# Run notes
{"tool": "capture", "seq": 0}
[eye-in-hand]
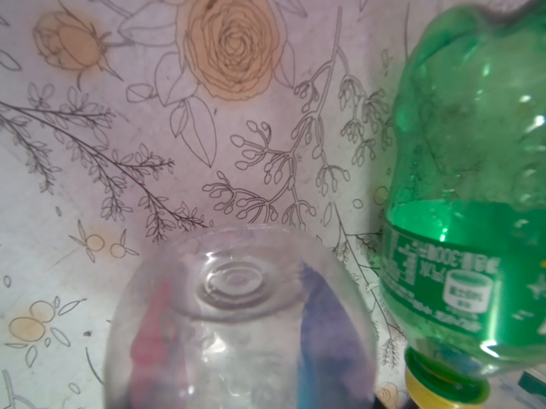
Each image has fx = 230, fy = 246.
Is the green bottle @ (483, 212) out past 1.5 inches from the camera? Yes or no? yes
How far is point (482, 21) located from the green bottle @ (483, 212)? 2.2 inches
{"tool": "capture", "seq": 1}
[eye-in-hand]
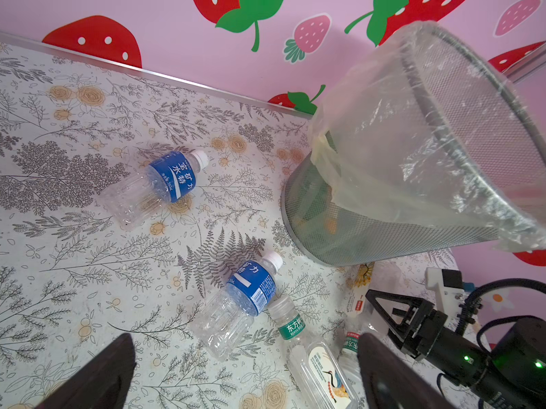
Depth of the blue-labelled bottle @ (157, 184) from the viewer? 11.8 inches
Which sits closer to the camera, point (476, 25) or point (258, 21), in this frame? point (258, 21)
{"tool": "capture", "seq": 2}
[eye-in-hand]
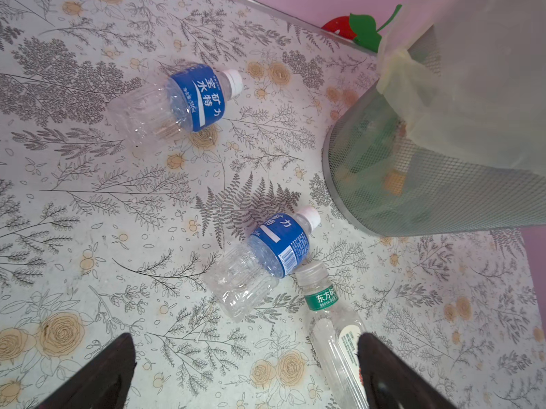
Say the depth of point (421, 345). 15.4 inches
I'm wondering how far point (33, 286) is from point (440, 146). 15.5 inches
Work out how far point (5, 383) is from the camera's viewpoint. 6.9 inches
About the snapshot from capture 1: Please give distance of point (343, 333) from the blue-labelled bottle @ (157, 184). 15.6 inches
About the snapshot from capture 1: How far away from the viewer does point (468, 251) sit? 27.8 inches
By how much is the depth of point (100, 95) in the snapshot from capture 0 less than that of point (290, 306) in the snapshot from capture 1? 10.6 inches
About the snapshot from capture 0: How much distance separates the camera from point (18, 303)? 3.2 inches
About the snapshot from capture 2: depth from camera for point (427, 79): 8.8 inches
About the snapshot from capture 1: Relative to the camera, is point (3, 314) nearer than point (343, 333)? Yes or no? yes
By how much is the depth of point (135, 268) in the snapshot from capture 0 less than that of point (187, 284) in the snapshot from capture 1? 9.1 inches
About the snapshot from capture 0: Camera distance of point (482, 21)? 3.2 inches
